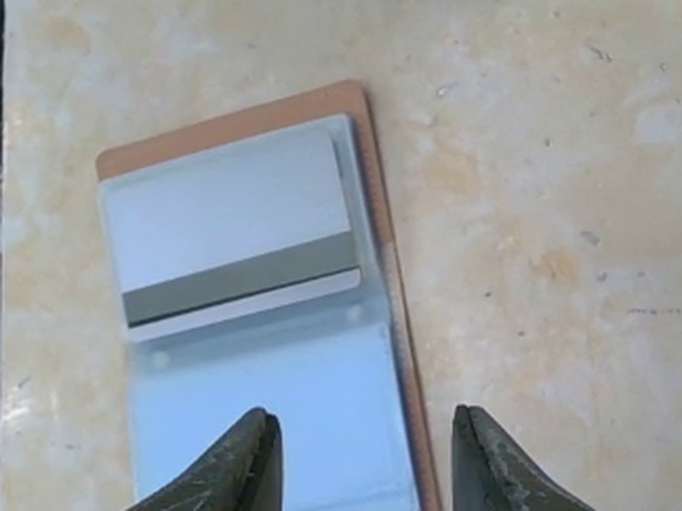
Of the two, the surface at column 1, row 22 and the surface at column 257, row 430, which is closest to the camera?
the surface at column 257, row 430
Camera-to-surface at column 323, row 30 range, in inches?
roughly 13.0 inches
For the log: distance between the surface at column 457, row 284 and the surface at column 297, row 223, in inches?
roughly 2.2 inches
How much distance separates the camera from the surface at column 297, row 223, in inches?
roughly 11.9 inches
